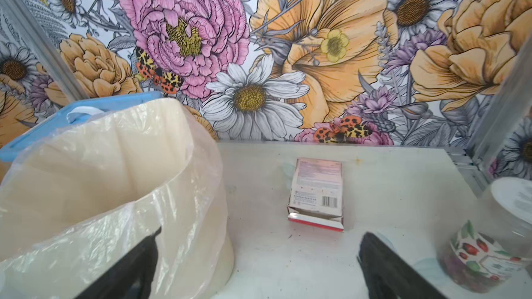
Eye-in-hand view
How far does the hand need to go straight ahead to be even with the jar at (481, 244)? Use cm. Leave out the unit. 10.4
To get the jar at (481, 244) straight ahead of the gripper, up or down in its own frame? down
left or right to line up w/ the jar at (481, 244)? right
